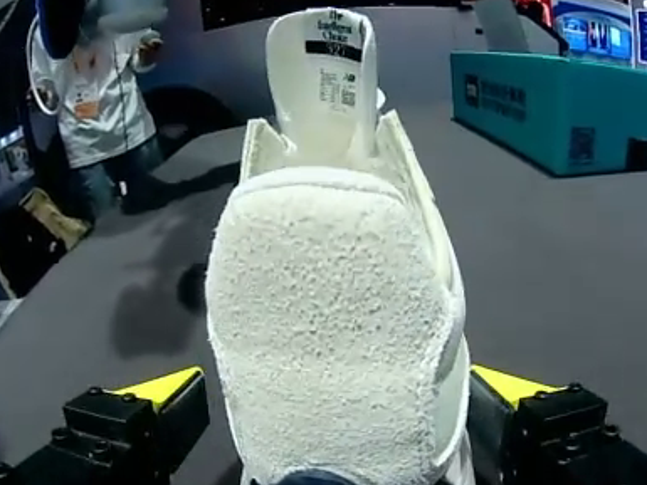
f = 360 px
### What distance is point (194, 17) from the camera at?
approximately 2.05 meters

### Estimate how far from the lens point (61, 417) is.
approximately 0.16 meters

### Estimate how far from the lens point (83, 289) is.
approximately 0.29 meters

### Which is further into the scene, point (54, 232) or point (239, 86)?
point (239, 86)

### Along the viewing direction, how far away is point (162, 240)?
approximately 0.35 meters

